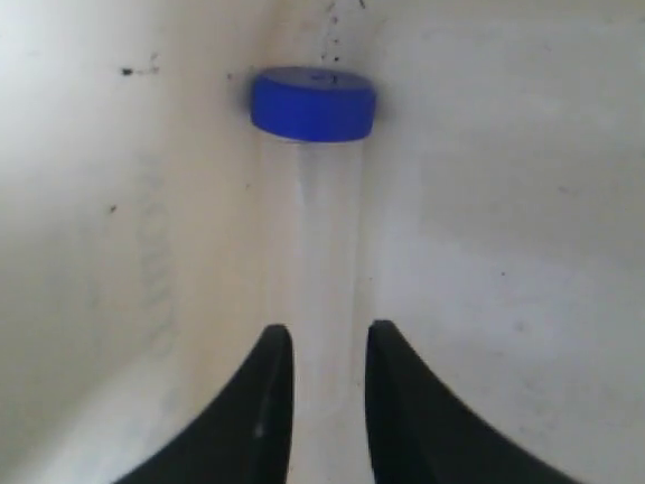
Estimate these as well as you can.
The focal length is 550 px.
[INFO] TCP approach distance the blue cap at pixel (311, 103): 3.7cm.
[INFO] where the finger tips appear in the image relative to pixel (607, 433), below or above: Above.
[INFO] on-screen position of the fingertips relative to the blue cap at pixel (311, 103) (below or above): Below.
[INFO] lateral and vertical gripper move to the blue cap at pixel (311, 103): 0.3cm left, then 5.1cm up.
